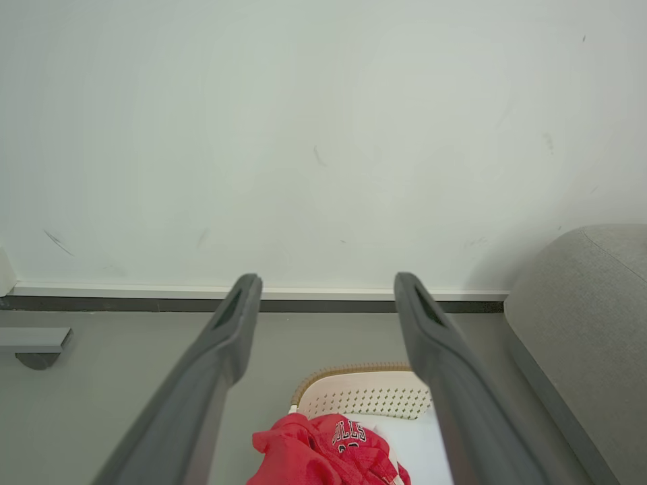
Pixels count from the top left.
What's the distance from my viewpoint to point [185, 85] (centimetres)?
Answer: 49.8
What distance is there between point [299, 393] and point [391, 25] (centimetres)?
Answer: 54.0
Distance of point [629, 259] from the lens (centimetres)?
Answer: 48.8
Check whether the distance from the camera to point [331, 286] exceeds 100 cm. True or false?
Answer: False.
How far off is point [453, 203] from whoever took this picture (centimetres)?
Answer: 66.4
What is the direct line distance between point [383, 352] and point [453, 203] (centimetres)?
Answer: 34.4
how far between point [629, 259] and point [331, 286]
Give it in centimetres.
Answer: 52.1
